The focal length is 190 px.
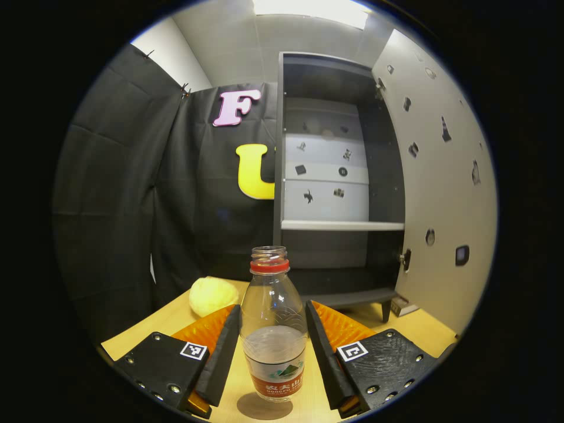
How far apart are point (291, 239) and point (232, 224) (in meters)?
0.38

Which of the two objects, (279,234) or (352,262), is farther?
(352,262)

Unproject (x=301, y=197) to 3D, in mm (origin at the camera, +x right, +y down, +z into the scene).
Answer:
(76, -60, 709)

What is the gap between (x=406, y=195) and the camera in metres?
0.41

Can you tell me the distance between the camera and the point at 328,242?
2.332 feet

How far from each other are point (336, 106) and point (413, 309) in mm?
1003

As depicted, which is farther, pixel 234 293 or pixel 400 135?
pixel 234 293

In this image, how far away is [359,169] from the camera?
706mm

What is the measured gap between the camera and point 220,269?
95.8 centimetres

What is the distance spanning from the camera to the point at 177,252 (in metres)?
0.98

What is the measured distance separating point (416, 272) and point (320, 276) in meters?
0.33

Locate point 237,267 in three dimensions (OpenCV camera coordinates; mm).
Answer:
(-241, 346, 951)

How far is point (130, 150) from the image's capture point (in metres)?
0.79

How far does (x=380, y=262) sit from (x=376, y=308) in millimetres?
201

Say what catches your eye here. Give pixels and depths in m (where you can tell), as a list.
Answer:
- bottle (274, 335)
- cabinet (339, 176): 0.708 m
- table (168, 323): 0.398 m

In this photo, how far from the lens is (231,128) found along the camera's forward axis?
1.00m

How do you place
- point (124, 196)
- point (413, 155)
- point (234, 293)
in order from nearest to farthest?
point (413, 155)
point (234, 293)
point (124, 196)

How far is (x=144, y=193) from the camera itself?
3.036ft
